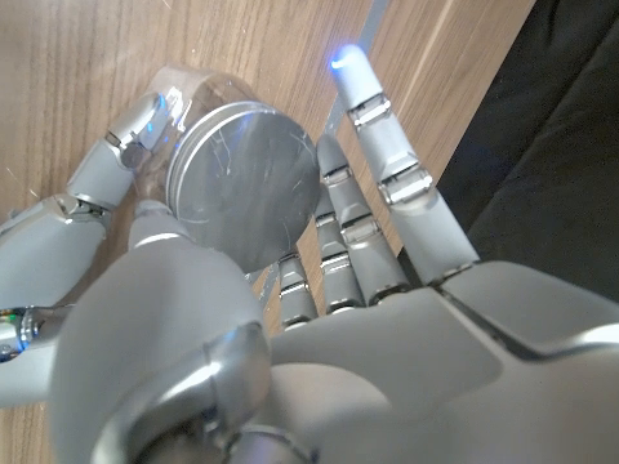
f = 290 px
Seen from the camera, the spot at 557,123 lies at a depth of 48.2 centimeters.
Measured from the camera, the spot at 16,102 is 15.6 centimeters away.
Of the spot at 569,26 and the spot at 339,41, nearest the camera position is the spot at 339,41.
Between the spot at 259,59 and the spot at 412,315, the one that lies farther from the camera is the spot at 259,59.
The distance from the camera to the spot at 446,392 is 5.3 centimeters.
